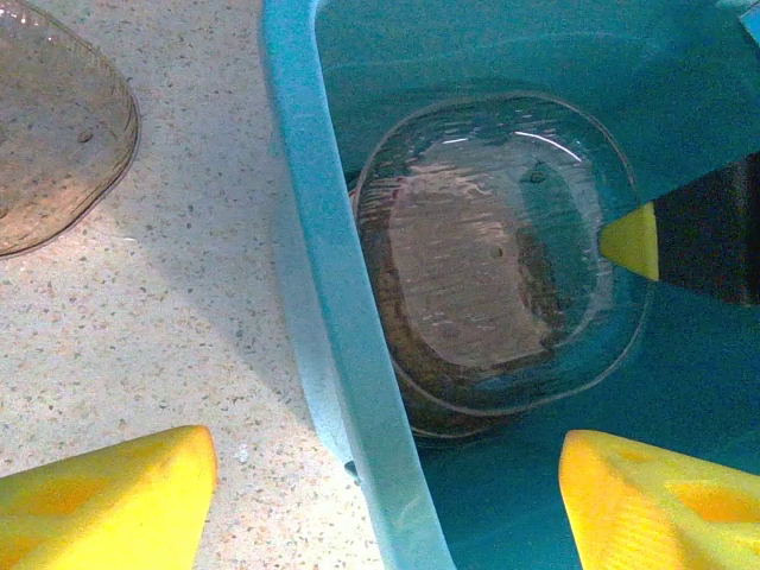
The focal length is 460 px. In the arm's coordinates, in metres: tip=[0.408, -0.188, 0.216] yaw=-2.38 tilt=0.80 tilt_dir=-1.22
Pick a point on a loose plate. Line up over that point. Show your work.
Loose plate: pixel (48, 130)
Going straight down, the gripper lands at: (353, 444)
Gap right in the image ≈ -0.133 m
Gap up in the image ≈ 0.160 m
Image right, in the arm's axes = (cos(yaw), sin(yaw)) = (cos(-2.38), sin(-2.38)) = (-0.724, -0.690)
Image up, in the arm's axes = (-sin(yaw), cos(yaw)) = (0.690, -0.724)
Move = gap right * image right + gap up * image up = -0.133 * (-0.724, -0.690) + 0.160 * (0.690, -0.724) = (0.207, -0.024) m
New position = tip + move = (0.408, -0.188) + (0.207, -0.024) = (0.615, -0.212) m
Distance to move = sqrt(0.207^2 + (-0.024)^2) = 0.208 m
Lined up before the move (within 0.02 m)? 0.208 >= 0.02, so no
